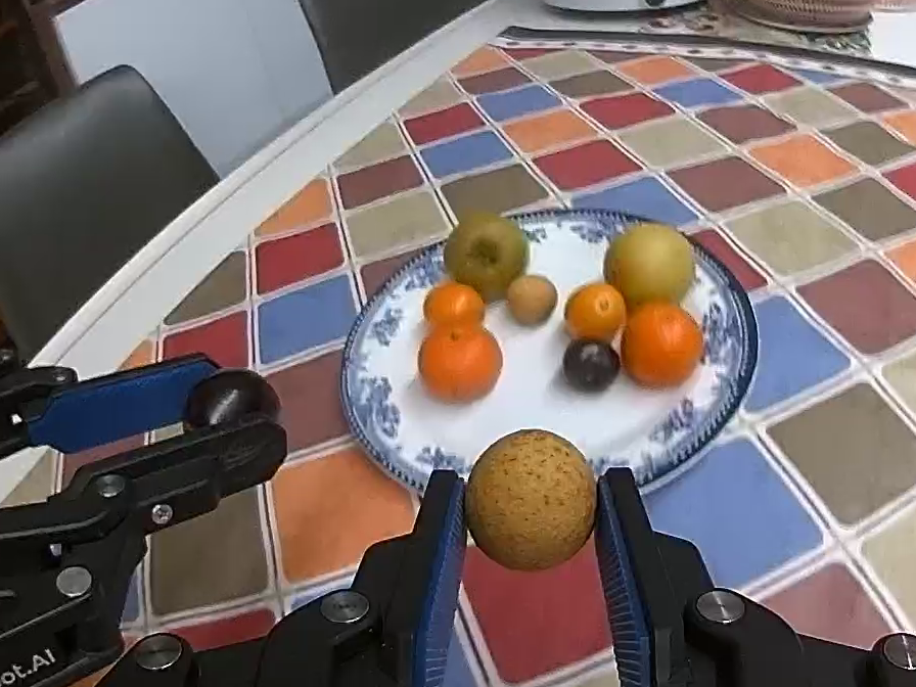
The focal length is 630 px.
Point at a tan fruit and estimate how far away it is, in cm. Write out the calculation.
Pixel: (529, 498)
Edges: (530, 429), (530, 569)
Span in the image = 569 − 429 = 140 px
True span ≈ 2.6 cm
Distance = focal length × true span / span in the image = 630 × 2.6 / 140 = 11.7 cm
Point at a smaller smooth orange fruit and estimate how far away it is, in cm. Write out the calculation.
Pixel: (597, 309)
Edges: (565, 306), (626, 315)
Span in the image = √((626 − 565)² + (315 − 306)²) = 62 px
True span ≈ 3.1 cm
Distance = focal length × true span / span in the image = 630 × 3.1 / 62 = 31.5 cm
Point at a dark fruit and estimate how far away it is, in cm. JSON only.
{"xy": [591, 364], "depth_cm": 29.9}
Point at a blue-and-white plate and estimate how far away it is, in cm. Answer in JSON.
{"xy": [631, 424], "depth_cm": 29.0}
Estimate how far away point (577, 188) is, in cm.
45.5
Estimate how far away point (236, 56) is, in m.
1.05
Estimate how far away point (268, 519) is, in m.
0.28
